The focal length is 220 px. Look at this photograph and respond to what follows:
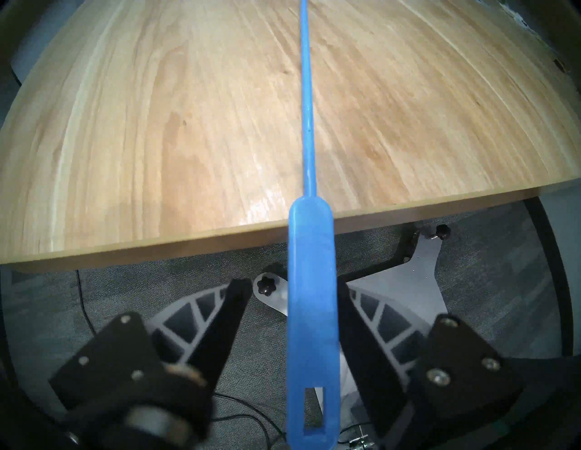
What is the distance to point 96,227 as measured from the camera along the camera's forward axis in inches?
4.05

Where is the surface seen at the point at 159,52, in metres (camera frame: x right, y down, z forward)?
(-0.106, -0.140, 0.151)

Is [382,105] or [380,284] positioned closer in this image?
[382,105]

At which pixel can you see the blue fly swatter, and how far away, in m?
(313, 314), 0.087 m

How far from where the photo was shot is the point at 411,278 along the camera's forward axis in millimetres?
802

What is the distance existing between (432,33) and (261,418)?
103.1 cm

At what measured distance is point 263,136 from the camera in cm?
12.6

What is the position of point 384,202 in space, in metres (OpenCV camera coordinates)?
(0.051, -0.011, 0.116)

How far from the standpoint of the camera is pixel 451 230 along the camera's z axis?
93.2 centimetres

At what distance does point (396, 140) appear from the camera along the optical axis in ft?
0.43

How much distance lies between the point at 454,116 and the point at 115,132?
23.5 cm

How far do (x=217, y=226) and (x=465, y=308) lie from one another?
1113 mm

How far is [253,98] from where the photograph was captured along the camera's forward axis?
0.445 ft

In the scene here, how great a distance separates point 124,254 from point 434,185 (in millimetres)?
175

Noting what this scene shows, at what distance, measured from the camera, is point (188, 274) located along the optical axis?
0.79 meters

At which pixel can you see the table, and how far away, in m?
(156, 125), 0.125 m

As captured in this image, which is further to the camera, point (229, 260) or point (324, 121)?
point (229, 260)

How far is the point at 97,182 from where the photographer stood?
0.365ft

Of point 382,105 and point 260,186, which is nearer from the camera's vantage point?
point 260,186
